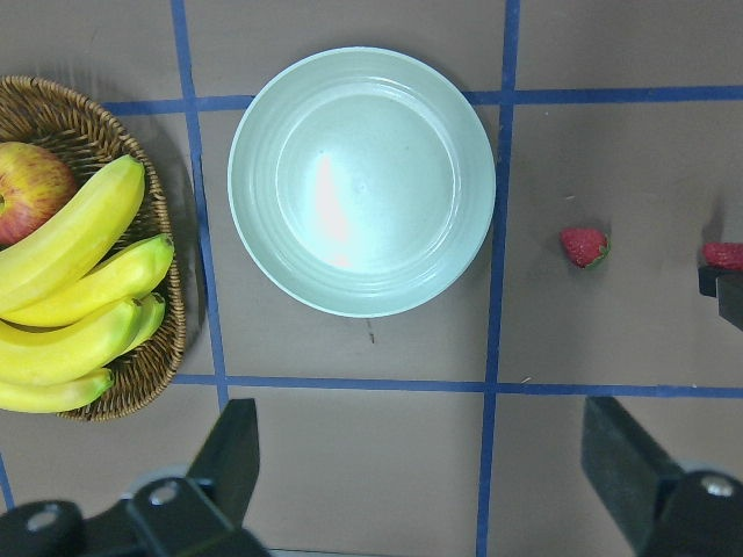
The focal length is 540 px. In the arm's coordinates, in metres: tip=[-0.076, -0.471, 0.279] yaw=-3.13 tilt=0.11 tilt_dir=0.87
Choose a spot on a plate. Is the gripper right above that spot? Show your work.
Plate: at (362, 168)
Where the gripper would land: (427, 226)
Offset right in the picture ≈ -0.049 m
Offset up in the picture ≈ 0.045 m
Picture right, in the arm's axes = (cos(yaw), sin(yaw)) = (cos(-3.13), sin(-3.13)) = (-1.000, -0.012)
Picture up, in the arm's axes = (-sin(yaw), cos(yaw)) = (0.012, -1.000)
Move = offset right · picture right + offset up · picture up = -0.049 · (-1.000, -0.012) + 0.045 · (0.012, -1.000) = (0.050, -0.044) m
Goal = tip + move = (-0.076, -0.471) + (0.050, -0.044) = (-0.026, -0.515) m
Distance to move = √(0.050² + (-0.044)²) = 0.067 m
Lined up (within 0.02 m)? 0.067 ≥ 0.02, so no
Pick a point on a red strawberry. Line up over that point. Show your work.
Red strawberry: at (586, 244)
Where the gripper would land: (427, 226)
Offset right in the picture ≈ 0.116 m
Offset up in the picture ≈ -0.009 m
Picture right, in the arm's axes = (cos(yaw), sin(yaw)) = (cos(-3.13), sin(-3.13)) = (-1.000, -0.012)
Picture up, in the arm's axes = (-sin(yaw), cos(yaw)) = (0.012, -1.000)
Move = offset right · picture right + offset up · picture up = 0.116 · (-1.000, -0.012) + (-0.009) · (0.012, -1.000) = (-0.116, 0.008) m
Goal = tip + move = (-0.076, -0.471) + (-0.116, 0.008) = (-0.192, -0.463) m
Distance to move = √((-0.116)² + 0.008²) = 0.116 m
Already lined up (within 0.02 m)? 0.116 ≥ 0.02, so no
